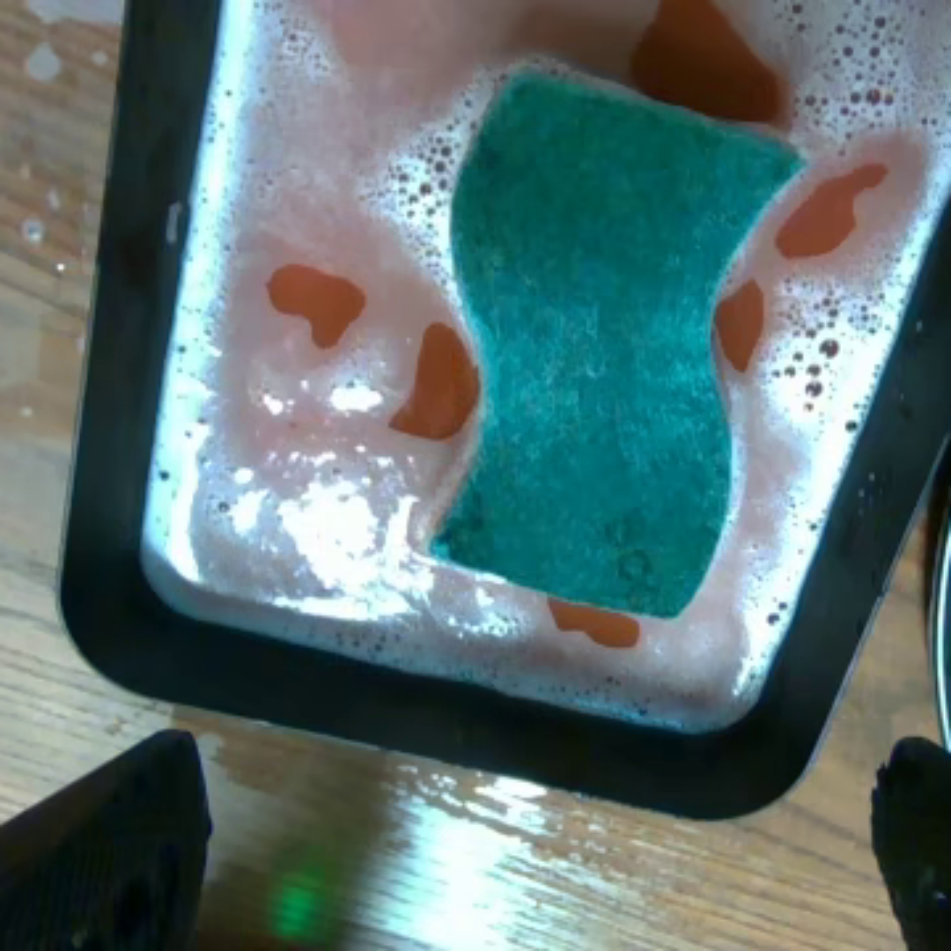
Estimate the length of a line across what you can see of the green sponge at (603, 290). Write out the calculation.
True size ≈ 11.0 cm
Endpoints: (541, 589), (643, 100)
Size in pixels = √((643 − 541)² + (589 − 100)²) = 500 px
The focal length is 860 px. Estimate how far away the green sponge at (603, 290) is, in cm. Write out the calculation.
Distance = focal length × true size / size in pixels = 860 × 11.0 / 500 = 18.9 cm
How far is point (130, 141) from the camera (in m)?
0.176
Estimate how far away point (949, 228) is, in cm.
20.7
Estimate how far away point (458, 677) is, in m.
0.244
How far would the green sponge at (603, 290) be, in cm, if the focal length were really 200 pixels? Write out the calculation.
Distance = focal length × true size / size in pixels = 200 × 11.0 / 500 = 4.4 cm
